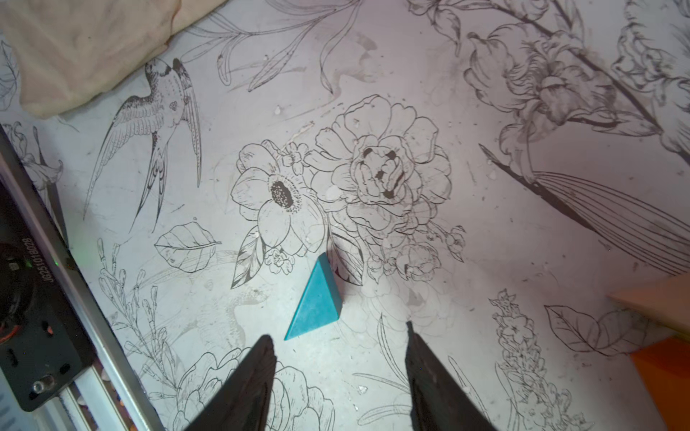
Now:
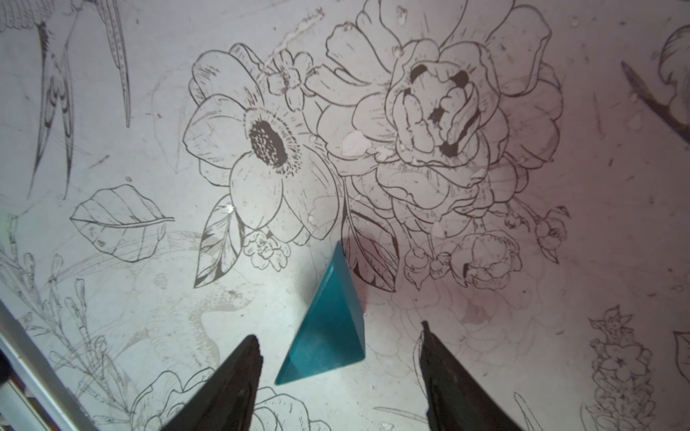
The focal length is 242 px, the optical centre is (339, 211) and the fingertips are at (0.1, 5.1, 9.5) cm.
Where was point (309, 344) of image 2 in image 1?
[305, 311]
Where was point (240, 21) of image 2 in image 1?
[267, 128]
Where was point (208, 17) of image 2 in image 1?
[249, 126]
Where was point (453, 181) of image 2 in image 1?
[393, 213]
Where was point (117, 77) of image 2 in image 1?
[195, 159]
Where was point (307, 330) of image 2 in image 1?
[302, 306]
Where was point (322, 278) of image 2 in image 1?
[312, 270]
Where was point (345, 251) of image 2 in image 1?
[329, 259]
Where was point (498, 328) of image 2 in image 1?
[431, 308]
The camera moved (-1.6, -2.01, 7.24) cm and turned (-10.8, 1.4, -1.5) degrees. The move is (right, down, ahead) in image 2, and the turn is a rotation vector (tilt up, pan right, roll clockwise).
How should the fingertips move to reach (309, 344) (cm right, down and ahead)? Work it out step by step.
Match in image 1: (305, 311)
Lens distortion: small
Without the rotation = (305, 311) rotated by (10.8, -1.4, 1.5) degrees = (299, 260)
Parallax in y = 260 - 344 = -84 px
Pixels from centre = 260 - 211 = 49 px
Depth = (focal length * move down - pixels from centre * move ahead) / parallax = (242 * (-2.01) - 49 * 7.24) / (-84) = (-486.42 - 354.76) / (-84) = -841.18 / (-84) = 10.0 cm
Right of the camera ~ -1.2 cm
Down from the camera ~ 5.1 cm
Offset = (right, down, depth) - fingertips = (-1.2, 5.1, 10.0) - (0.1, 5.1, 9.5) = (-1.3, 0.0, 0.5) cm
Is that point where the fingertips would close? yes
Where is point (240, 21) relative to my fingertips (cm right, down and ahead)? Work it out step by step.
Match in image 1: (267, 128)
Lens distortion: small
Without the rotation = (267, 128) rotated by (10.8, -1.4, 1.5) degrees = (257, 70)
Parallax in y = 70 - 21 = 49 px
Pixels from centre = 70 - 211 = -141 px
Depth = (focal length * move down - pixels from centre * move ahead) / parallax = (242 * (-2.01) - (-141) * 7.24) / 49 = (-486.42 - (-1020.84)) / 49 = 534.42 / 49 = 10.9 cm
Right of the camera ~ -4.5 cm
Down from the camera ~ -8.0 cm
Offset = (right, down, depth) - fingertips = (-4.5, -8.0, 10.9) - (0.1, 5.1, 9.5) = (-4.6, -13.1, 1.4) cm
Is that point where the fingertips would close? no
